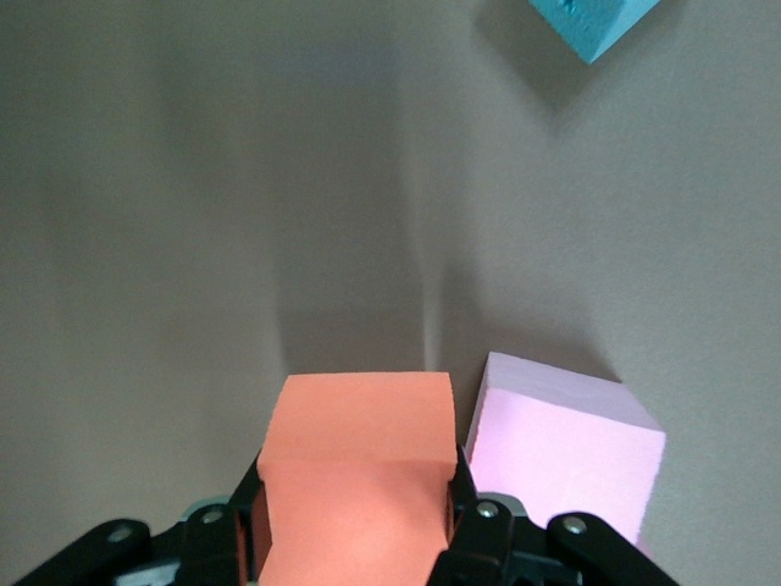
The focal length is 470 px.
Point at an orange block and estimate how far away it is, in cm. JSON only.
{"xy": [356, 463], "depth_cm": 12.8}
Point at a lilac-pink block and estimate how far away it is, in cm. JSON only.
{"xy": [563, 440], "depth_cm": 16.4}
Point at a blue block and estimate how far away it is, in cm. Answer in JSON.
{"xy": [590, 25], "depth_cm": 18.0}
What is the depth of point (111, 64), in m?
0.248
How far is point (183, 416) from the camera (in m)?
0.261
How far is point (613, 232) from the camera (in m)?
0.211
